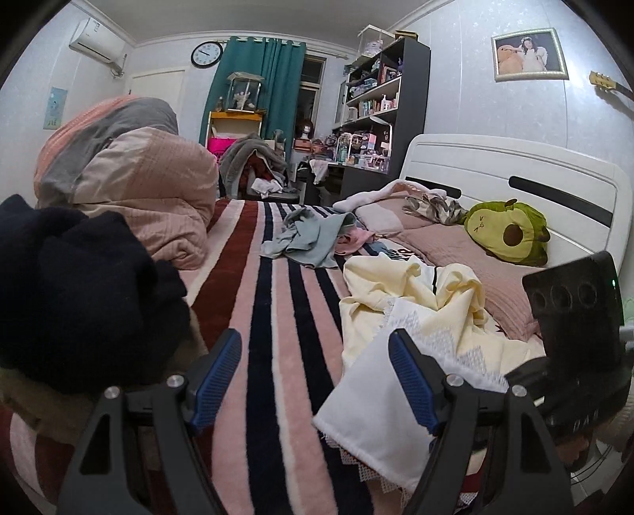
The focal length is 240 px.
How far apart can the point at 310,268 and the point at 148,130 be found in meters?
0.575

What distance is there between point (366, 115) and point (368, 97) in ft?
0.701

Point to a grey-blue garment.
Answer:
(309,238)

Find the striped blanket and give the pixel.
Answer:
[270,317]

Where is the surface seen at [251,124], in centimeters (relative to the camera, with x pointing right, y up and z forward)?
(-76.4, 169.6, 246.5)

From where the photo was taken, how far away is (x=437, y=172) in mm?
1244

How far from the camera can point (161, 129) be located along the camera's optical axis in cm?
52.2

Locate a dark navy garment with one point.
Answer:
(79, 285)

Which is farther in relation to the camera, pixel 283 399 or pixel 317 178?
pixel 317 178

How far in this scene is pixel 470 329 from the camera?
0.377 metres

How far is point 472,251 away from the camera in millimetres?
734

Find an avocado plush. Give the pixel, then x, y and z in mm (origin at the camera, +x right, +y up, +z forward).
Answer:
(511, 234), at (700, 118, 653)

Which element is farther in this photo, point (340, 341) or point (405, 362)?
point (340, 341)

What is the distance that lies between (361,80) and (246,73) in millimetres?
1315

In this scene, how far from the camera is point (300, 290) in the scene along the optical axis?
0.499 m

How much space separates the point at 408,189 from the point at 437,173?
302 millimetres

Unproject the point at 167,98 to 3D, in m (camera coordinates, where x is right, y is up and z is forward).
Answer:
(-1.913, 2.192, 2.126)

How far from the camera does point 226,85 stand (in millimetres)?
2190

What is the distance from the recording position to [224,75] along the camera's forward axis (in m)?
2.128

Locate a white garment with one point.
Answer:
(377, 416)

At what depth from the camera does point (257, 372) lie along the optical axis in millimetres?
274

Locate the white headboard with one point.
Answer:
(515, 174)

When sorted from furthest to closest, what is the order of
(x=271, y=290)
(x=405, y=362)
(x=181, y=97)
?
(x=181, y=97)
(x=271, y=290)
(x=405, y=362)
